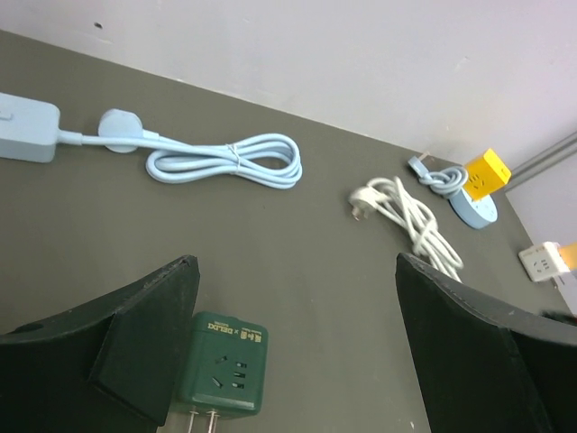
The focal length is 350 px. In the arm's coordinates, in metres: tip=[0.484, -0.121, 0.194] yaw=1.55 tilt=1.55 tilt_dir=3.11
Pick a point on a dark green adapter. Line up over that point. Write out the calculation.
Dark green adapter: at (223, 373)
Where the gripper would land: (205, 341)
Offset right in the image ≈ 0.014 m
Offset up in the image ≈ -0.018 m
Image right, in the arm's axes = (cos(yaw), sin(yaw)) = (cos(1.55), sin(1.55)) = (0.021, 1.000)
Image up, in the arm's axes = (-sin(yaw), cos(yaw)) = (-1.000, 0.021)
Move = offset right × image right + offset up × image up = 0.014 × (0.021, 1.000) + (-0.018) × (-1.000, 0.021) = (0.018, 0.014) m
New position = tip + move = (0.484, -0.121) + (0.018, 0.014) = (0.502, -0.107) m
Length of the move = √(0.018² + 0.014²) = 0.023 m
Lined up before the move (within 0.02 m)? 0.023 ≥ 0.02, so no
